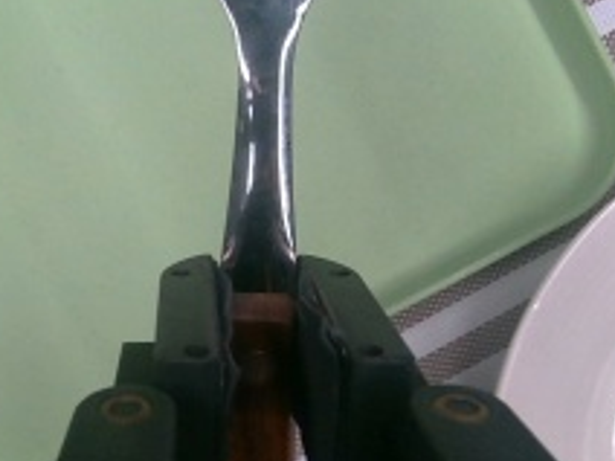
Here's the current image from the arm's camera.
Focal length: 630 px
What is the depth value of the spot at (x=268, y=111)? -> That's 9.8 centimeters.
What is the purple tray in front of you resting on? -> The tray is actually green, not purple, and it rests on a striped surface.
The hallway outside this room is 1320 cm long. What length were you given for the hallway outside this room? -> 1320 cm
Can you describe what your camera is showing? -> My dark gripper is holding a shiny metal utensil with a brown handle over a tray, with part of a pale round dish at the right on a striped surface.
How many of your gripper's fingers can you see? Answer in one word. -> Two
Find the distance between the spot at pixel (x=161, y=50) and the camera. -> Approximately 21.9 centimeters.
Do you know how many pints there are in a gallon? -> Eight pints
camera to the spot at pixel (x=529, y=259) distance pls -> 23.8 centimeters or so.
How much distance separates the camera from the spot at pixel (x=581, y=216)? -> Approximately 23.7 centimeters.
